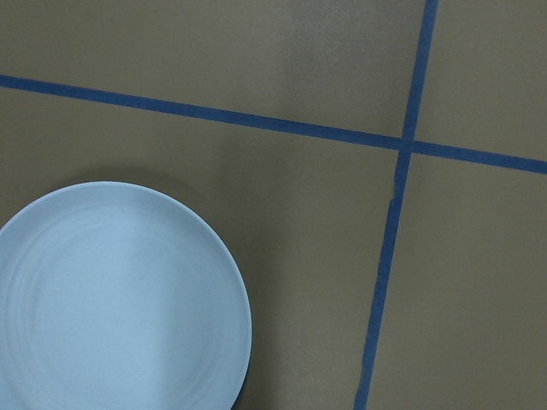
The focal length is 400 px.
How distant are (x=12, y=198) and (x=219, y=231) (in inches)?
7.04

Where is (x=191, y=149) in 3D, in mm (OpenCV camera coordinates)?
(-69, -45, 327)

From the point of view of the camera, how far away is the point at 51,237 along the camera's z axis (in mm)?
318

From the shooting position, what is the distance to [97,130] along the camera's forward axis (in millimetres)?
331

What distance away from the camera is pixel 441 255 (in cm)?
31.8

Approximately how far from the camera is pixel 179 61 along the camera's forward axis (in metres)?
0.327

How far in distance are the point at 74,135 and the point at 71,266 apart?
0.110 metres

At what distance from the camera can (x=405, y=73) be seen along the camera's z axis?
0.318 meters

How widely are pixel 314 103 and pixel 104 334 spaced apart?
0.838 feet

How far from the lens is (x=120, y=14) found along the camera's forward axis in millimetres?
329

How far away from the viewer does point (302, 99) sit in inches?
12.68

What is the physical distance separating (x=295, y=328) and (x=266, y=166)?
13.6 centimetres

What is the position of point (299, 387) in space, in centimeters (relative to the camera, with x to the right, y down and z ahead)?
(2.1, 15.1, 32.5)

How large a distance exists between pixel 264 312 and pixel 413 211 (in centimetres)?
14.7

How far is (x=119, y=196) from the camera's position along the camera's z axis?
0.309 metres

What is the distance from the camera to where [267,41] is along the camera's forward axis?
32.3 centimetres

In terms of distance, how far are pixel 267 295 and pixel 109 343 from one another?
0.136m

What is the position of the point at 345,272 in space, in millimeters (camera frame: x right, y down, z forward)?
(58, 56, 322)
